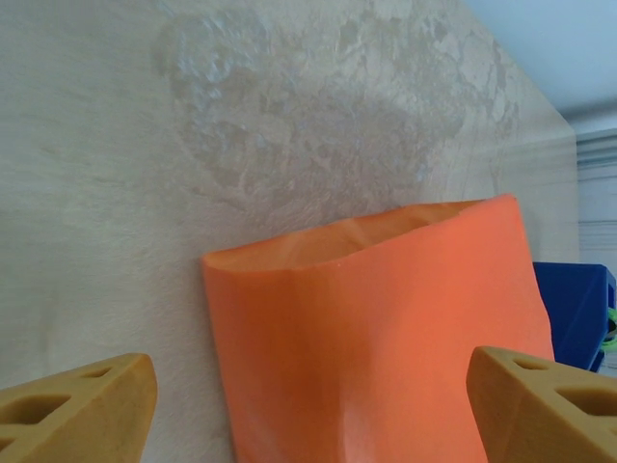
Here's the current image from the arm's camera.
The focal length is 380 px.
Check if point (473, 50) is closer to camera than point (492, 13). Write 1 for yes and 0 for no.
1

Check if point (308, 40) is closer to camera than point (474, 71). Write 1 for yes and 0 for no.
1

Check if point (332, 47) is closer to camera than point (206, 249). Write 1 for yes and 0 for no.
0

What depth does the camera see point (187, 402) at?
About 13.1 centimetres from the camera.

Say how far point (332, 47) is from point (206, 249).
About 12.4 centimetres apart.

